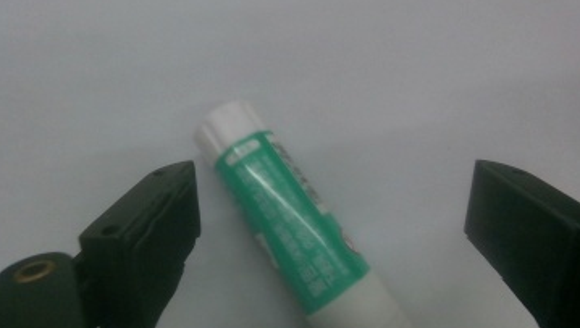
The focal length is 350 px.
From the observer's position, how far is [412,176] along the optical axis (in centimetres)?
14.4

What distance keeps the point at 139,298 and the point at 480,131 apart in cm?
15.2

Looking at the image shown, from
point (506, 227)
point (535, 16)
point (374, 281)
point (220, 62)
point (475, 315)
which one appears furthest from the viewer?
point (535, 16)

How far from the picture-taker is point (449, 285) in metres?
0.129

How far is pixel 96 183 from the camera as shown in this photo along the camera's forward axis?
5.01 inches

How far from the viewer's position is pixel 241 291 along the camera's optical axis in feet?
0.391

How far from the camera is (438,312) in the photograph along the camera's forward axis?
0.408ft

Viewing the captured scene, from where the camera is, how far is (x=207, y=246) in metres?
0.124

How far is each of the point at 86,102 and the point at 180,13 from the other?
0.192 ft

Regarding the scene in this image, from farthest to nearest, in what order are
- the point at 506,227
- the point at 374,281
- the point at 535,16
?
the point at 535,16
the point at 374,281
the point at 506,227

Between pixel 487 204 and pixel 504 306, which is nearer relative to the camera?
pixel 487 204

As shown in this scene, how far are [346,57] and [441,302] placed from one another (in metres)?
0.111

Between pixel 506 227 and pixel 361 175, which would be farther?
pixel 361 175

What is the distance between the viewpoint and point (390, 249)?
0.131 m

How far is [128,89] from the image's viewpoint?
0.470 feet

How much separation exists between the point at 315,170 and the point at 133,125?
7.4cm

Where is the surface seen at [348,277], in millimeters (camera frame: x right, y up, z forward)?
(17, -33, 101)

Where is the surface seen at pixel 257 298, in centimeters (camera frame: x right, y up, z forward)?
(-1.1, -4.5, 11.9)

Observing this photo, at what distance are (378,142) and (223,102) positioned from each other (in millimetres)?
67

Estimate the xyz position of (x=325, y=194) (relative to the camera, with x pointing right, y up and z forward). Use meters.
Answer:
(0.014, -0.012, 0.136)

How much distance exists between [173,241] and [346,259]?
0.050 m

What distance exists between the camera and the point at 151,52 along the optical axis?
151 mm
